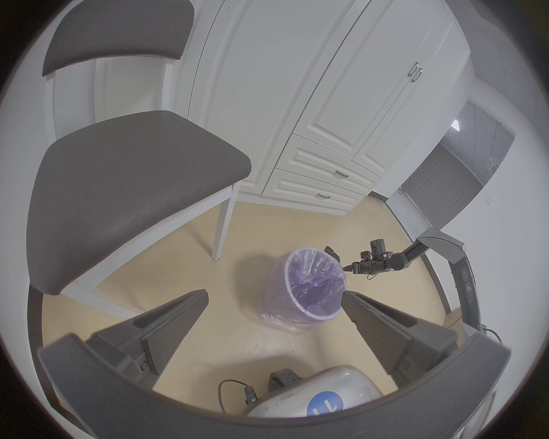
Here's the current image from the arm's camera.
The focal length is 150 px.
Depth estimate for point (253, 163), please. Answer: approximately 64.4 centimeters
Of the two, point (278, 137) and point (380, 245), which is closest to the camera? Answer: point (380, 245)
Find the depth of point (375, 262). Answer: approximately 47.1 centimeters
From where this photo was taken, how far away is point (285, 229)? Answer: approximately 83.3 centimeters
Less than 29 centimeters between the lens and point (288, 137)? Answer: no
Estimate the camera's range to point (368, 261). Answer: approximately 50.0 centimeters
